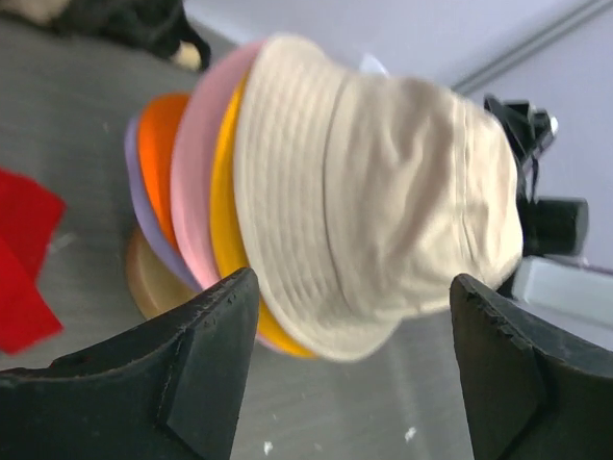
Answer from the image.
> Answer false or true: the yellow hat at pixel (228, 249) is to the left of the beige hat at pixel (376, 174).
true
> Does moving the beige hat at pixel (376, 174) rightward, as the camera sees it, eat into the gap between it and the yellow hat at pixel (228, 249)?
no
